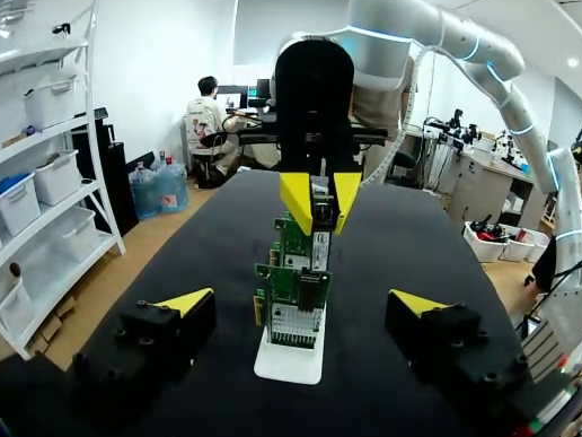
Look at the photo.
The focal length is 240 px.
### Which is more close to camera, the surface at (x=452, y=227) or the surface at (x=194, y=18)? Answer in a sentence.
The nearer to the camera, of the surface at (x=452, y=227) and the surface at (x=194, y=18), is the surface at (x=452, y=227).

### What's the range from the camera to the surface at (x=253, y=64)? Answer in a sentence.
The range from the camera to the surface at (x=253, y=64) is 8.8 feet.

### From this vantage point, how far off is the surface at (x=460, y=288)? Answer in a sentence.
In camera coordinates, the surface at (x=460, y=288) has a depth of 1.2 feet.

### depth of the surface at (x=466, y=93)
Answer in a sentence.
The surface at (x=466, y=93) sits 7.1 feet from the camera.

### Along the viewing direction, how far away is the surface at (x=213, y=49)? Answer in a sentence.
The surface at (x=213, y=49) has a depth from the camera of 8.7 feet.

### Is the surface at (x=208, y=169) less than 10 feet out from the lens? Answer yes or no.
yes

